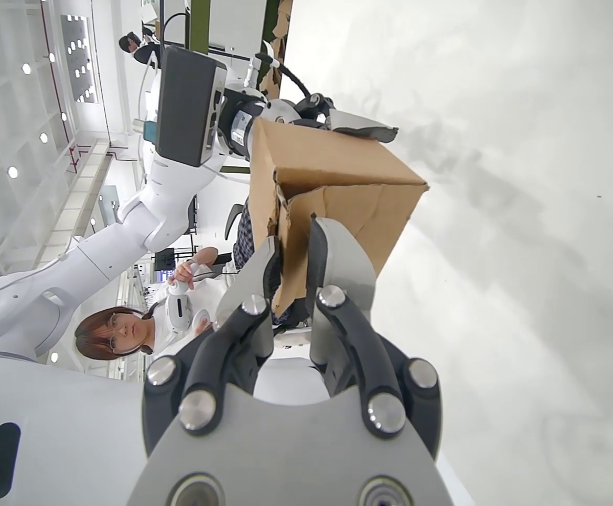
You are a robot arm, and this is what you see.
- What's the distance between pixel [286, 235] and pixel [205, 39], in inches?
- Looks like 34.1 in.
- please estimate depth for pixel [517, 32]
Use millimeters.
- The depth is 163 mm.
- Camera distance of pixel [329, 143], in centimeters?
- Maybe 14.8 cm.
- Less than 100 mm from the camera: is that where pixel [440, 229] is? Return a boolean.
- false
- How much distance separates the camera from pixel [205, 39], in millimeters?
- I'd say 655 mm.
